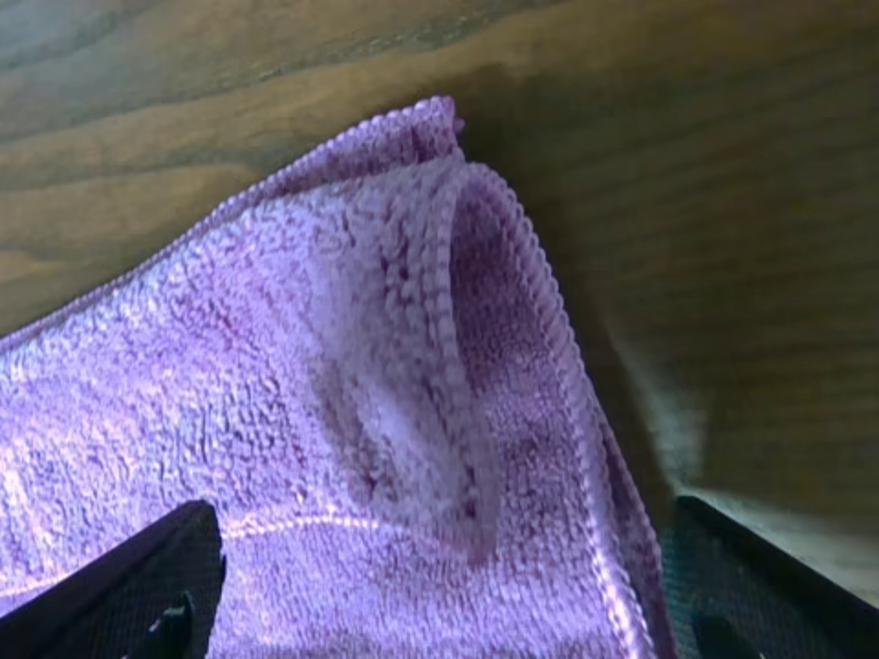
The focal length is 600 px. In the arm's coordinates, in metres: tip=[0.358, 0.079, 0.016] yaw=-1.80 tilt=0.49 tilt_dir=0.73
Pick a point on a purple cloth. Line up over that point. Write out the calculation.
Purple cloth: at (319, 376)
Spot straight below the gripper: (490, 479)
Gap right in the image ≈ -0.026 m
Gap up in the image ≈ 0.023 m
Image right, in the arm's axes = (cos(yaw), sin(yaw)) = (cos(-1.80), sin(-1.80)) = (-0.227, -0.974)
Image up, in the arm's axes = (-sin(yaw), cos(yaw)) = (0.974, -0.227)
Move = gap right * image right + gap up * image up = -0.026 * (-0.227, -0.974) + 0.023 * (0.974, -0.227) = (0.028, 0.020) m
New position = tip + move = (0.358, 0.079) + (0.028, 0.020) = (0.386, 0.099) m
Length of the move = sqrt(0.028^2 + 0.020^2) = 0.034 m
Lined up before moving (within 0.02 m)? 0.034 >= 0.02, so no
